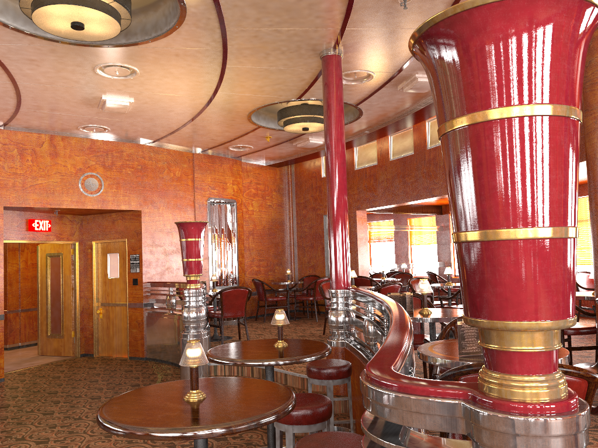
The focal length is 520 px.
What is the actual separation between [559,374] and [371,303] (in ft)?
9.44

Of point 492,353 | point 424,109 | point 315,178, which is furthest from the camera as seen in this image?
point 315,178

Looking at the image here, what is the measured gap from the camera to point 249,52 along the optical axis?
5.09 m

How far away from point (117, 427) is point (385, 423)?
1127mm

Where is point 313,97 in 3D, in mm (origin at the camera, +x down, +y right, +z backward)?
(-1705, 182, -6577)

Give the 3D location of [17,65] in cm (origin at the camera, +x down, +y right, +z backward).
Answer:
(-167, -283, -521)

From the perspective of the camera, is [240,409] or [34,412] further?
[34,412]

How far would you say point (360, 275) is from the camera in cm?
996

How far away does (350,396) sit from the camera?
3927 mm

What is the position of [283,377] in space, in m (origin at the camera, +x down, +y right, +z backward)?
(1.52, -0.16, -5.38)

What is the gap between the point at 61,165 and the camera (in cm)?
784

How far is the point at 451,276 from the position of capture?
11.5 metres

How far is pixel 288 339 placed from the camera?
387 centimetres

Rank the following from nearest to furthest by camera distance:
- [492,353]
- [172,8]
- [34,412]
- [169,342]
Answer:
[492,353], [172,8], [34,412], [169,342]

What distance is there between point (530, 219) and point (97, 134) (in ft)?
26.5

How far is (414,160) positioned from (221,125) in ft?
10.6

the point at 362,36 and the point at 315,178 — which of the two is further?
the point at 315,178

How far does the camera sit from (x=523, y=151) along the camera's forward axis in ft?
3.17

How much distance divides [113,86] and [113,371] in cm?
412

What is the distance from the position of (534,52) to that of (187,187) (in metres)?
8.72

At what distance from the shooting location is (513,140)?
0.97 m

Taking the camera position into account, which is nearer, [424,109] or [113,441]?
[113,441]

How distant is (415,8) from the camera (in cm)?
431
